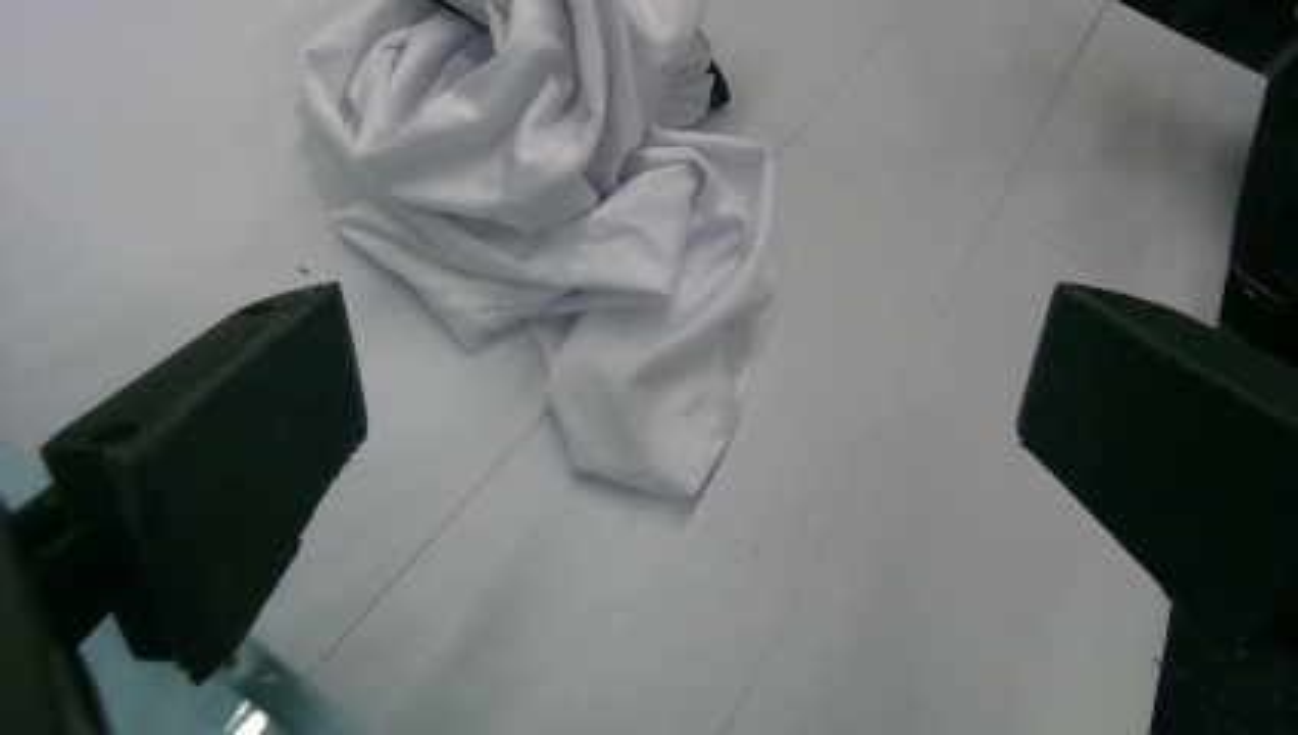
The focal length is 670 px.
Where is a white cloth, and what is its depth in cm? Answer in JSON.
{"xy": [567, 215], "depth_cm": 18.7}
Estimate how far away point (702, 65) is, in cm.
24.0
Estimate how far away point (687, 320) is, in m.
0.192
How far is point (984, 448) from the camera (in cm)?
23.4
